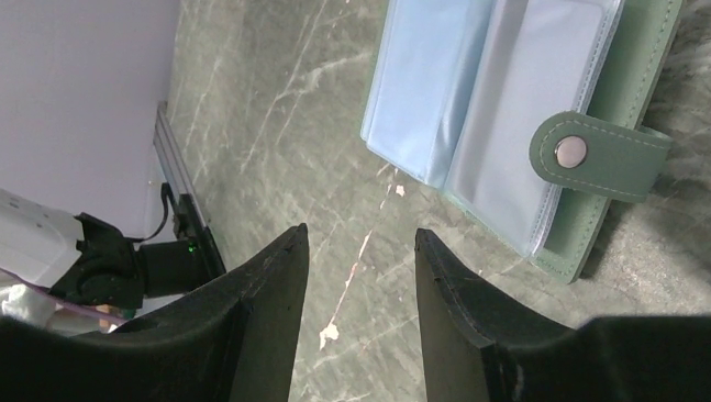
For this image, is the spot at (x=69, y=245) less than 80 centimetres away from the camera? yep
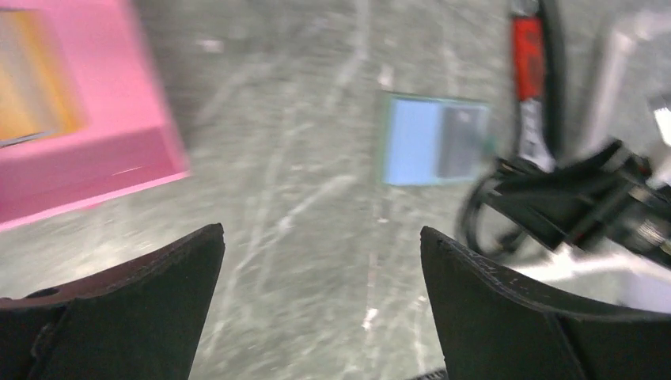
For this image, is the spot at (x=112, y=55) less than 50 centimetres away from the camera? yep
